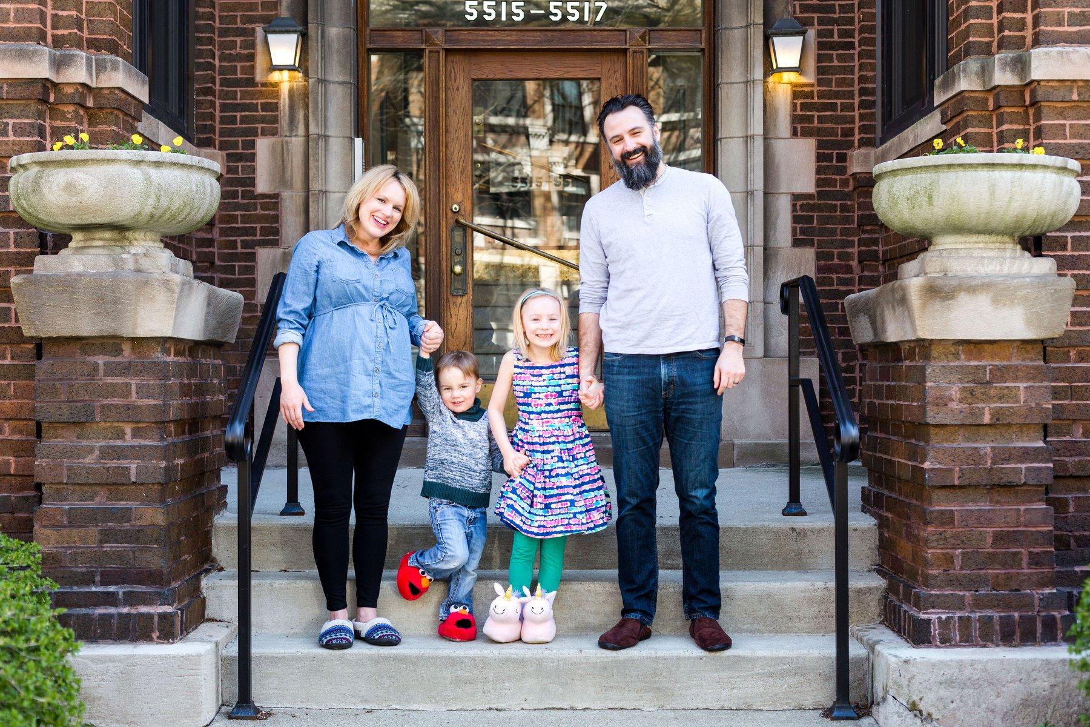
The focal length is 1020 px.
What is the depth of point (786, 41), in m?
5.949
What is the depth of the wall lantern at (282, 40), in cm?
589.8
